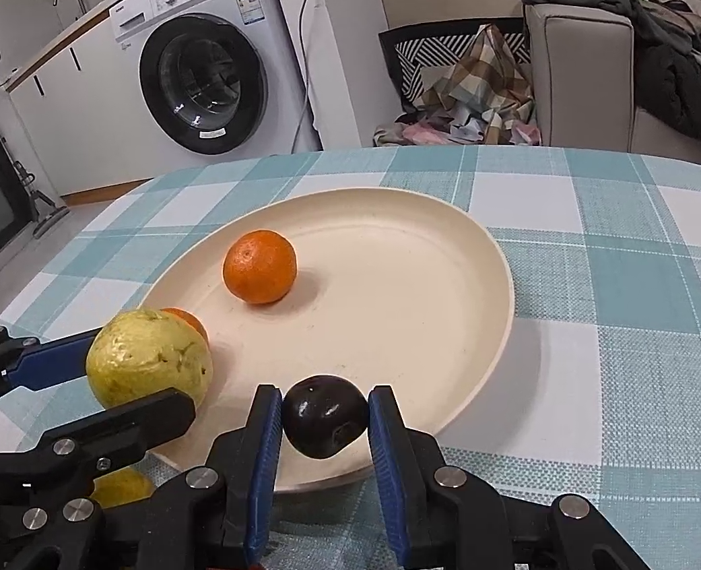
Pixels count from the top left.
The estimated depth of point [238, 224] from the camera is 11 in.
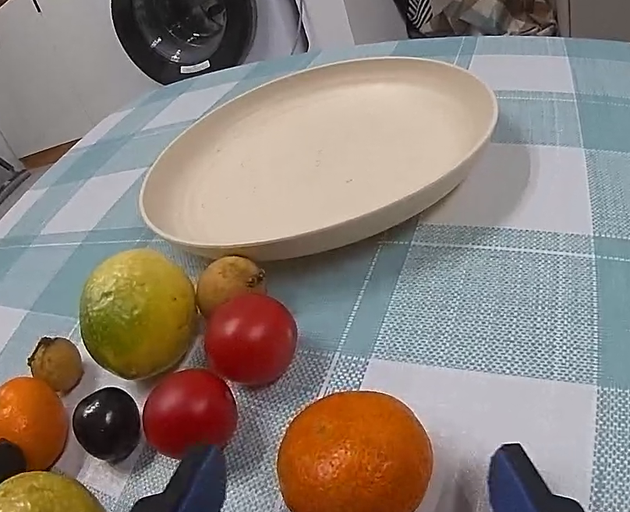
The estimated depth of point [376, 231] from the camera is 8 in.
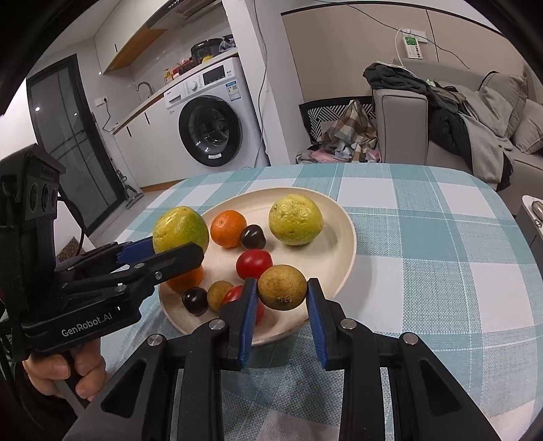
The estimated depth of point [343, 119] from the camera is 52 in.
